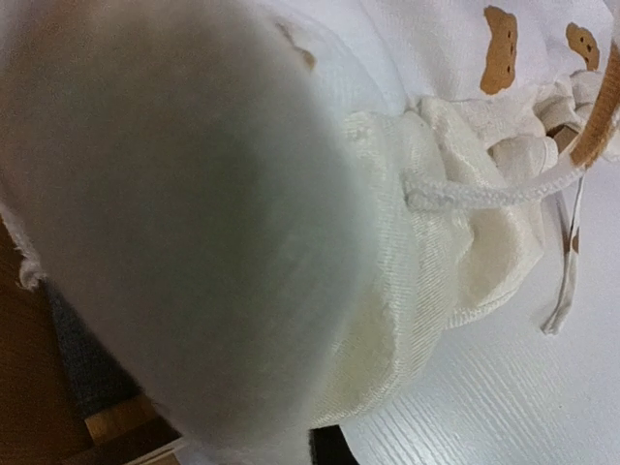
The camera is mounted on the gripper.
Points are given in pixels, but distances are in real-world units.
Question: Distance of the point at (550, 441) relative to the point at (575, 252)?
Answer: 6.1 in

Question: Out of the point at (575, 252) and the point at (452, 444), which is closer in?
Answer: The point at (452, 444)

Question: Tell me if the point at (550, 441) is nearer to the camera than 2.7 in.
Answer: No

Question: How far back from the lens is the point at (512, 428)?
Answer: 6.1 in

